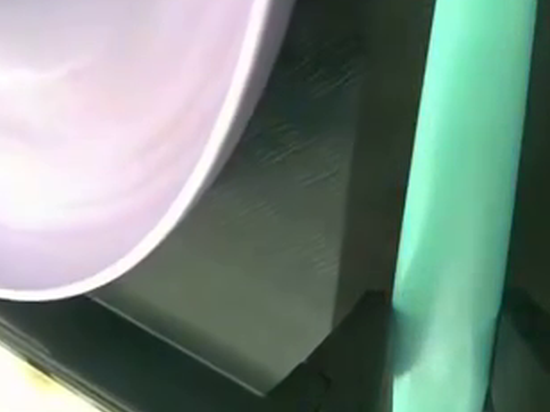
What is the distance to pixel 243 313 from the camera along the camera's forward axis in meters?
0.175

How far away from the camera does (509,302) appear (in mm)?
92

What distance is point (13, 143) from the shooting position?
192 mm

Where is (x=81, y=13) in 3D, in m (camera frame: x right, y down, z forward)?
(-0.049, -0.050, 0.162)

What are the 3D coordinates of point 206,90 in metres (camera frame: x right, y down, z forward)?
(-0.015, -0.027, 0.142)

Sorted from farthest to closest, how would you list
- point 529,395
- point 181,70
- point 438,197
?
point 181,70 > point 438,197 > point 529,395

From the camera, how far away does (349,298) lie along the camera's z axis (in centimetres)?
14.9

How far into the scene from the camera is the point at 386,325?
0.087 metres

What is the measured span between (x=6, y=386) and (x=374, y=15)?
10.23 inches

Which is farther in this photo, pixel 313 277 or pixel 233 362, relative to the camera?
pixel 233 362

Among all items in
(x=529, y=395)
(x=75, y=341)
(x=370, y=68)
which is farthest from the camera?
(x=75, y=341)

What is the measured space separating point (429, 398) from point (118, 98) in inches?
4.44

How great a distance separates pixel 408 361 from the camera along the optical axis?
0.326ft

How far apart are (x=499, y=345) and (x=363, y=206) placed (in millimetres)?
55

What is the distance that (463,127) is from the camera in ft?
0.296

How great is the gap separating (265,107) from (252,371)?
0.279 ft

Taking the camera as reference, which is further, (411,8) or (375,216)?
(375,216)

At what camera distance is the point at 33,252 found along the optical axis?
0.587 feet

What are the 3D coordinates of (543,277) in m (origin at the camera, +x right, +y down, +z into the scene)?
(0.056, 0.015, 0.112)

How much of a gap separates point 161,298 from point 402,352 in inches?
4.44

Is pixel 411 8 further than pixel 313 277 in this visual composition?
No

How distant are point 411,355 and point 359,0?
71 mm

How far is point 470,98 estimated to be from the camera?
0.089 metres
